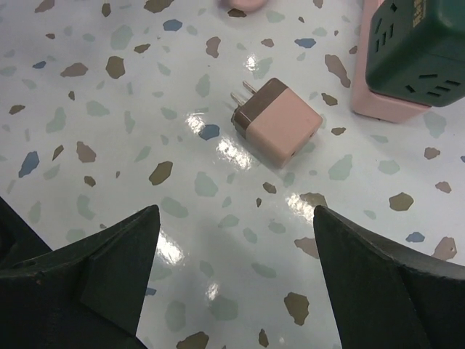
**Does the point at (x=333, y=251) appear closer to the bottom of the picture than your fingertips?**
yes

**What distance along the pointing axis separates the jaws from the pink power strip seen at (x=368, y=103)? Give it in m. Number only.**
0.073

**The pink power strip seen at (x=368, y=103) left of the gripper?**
no

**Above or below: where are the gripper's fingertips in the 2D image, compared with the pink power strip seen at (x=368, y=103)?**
below

